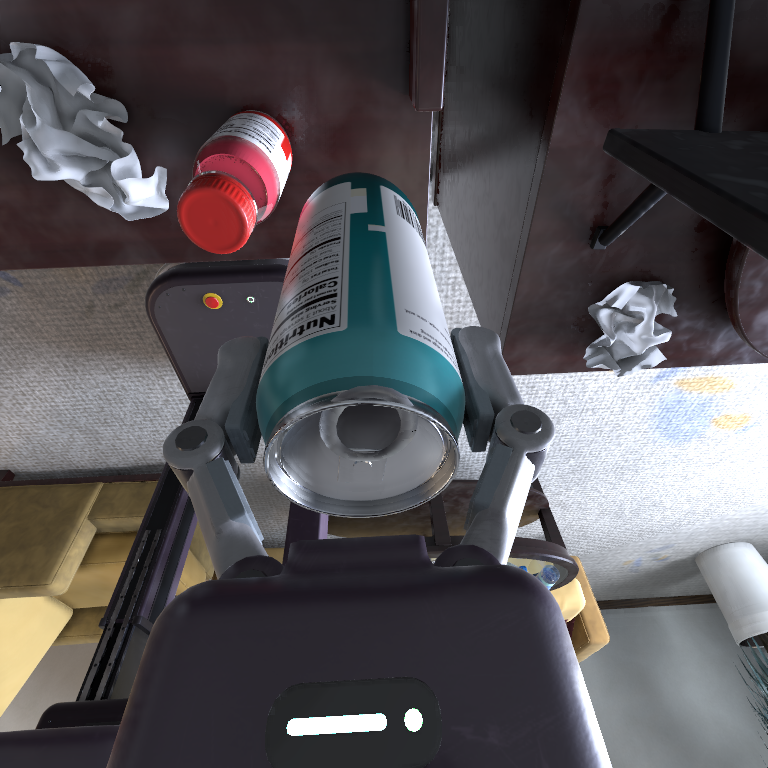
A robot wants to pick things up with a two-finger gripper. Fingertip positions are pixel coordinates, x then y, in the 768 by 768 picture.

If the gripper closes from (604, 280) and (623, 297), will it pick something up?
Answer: Yes

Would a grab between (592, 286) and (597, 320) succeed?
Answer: No

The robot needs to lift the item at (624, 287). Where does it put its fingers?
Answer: [[604, 276], [607, 312]]

